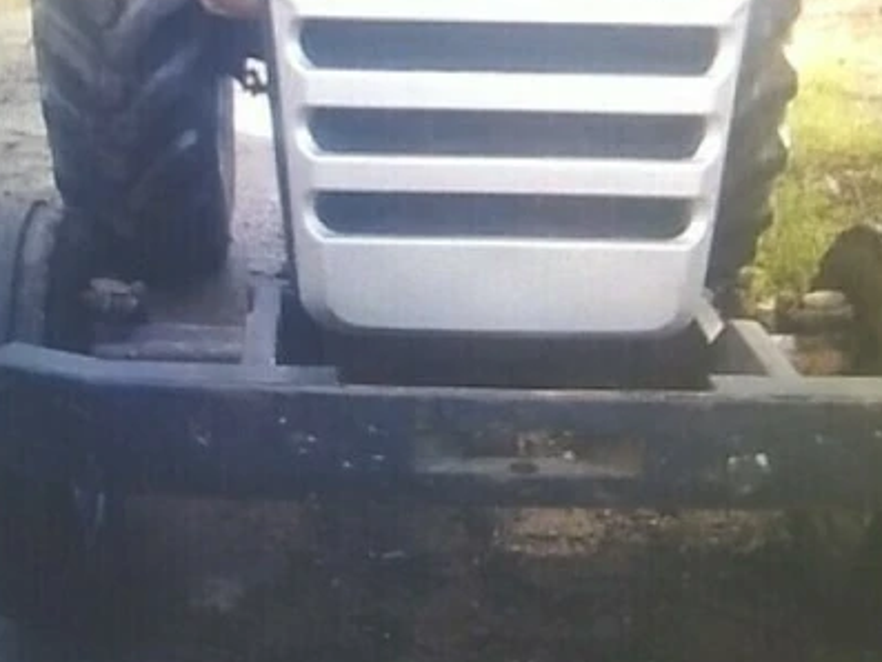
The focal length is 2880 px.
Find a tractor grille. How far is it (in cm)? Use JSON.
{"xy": [505, 49], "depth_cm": 464.2}
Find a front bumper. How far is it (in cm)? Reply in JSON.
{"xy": [518, 432], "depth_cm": 456.9}
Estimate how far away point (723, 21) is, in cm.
463.3
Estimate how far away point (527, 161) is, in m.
4.70
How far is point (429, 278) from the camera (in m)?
4.74
